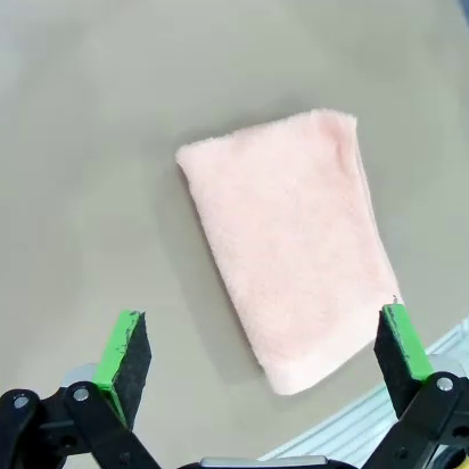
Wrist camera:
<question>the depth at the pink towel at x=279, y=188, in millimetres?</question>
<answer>Roughly 400mm.</answer>
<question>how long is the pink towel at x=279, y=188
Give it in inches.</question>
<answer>Roughly 10.2in.</answer>
